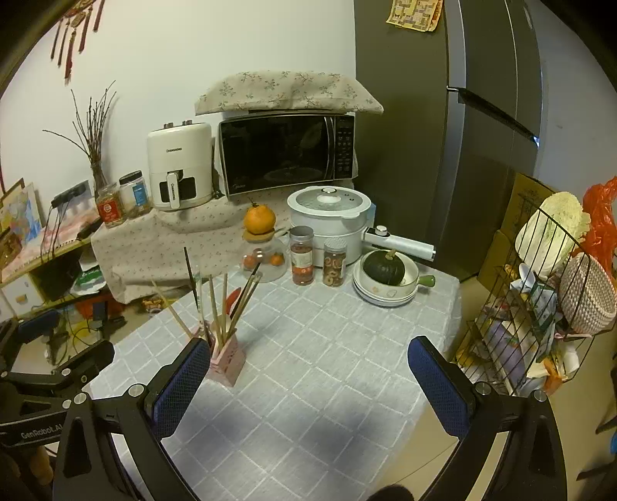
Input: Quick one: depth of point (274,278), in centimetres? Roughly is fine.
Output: approximately 65 cm
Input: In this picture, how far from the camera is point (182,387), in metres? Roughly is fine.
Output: approximately 0.08 m
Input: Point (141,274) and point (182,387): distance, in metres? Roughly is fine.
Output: approximately 0.87 m
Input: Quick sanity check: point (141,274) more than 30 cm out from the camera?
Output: yes
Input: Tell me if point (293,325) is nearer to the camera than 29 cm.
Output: no
